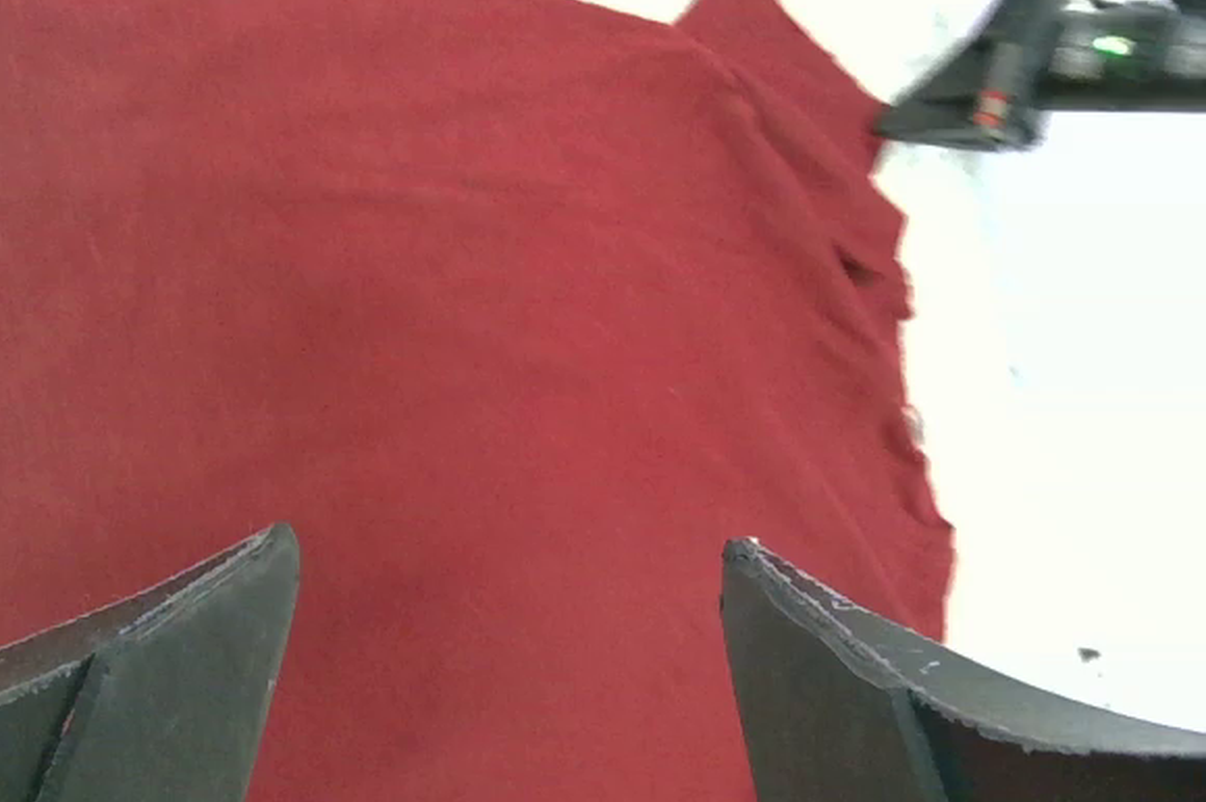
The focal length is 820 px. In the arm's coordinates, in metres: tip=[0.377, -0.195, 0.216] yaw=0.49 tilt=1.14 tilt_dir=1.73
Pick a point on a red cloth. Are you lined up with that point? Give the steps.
Red cloth: at (473, 275)
Going straight down, the gripper lands at: (227, 565)
Gap right in the image ~ 0.102 m
Gap up in the image ~ 0.138 m
Image right, in the arm's axes = (cos(yaw), sin(yaw)) = (cos(0.49), sin(0.49)) = (0.882, 0.471)
Image up, in the arm's axes = (-sin(yaw), cos(yaw)) = (-0.471, 0.882)
Move = gap right * image right + gap up * image up = 0.102 * (0.882, 0.471) + 0.138 * (-0.471, 0.882) = (0.025, 0.170) m
Target = tip + move = (0.377, -0.195) + (0.025, 0.170) = (0.402, -0.025) m
Length of the move = sqrt(0.025**2 + 0.170**2) = 0.172 m
Lined up (within 0.02 m)? 0.172 >= 0.02, so no
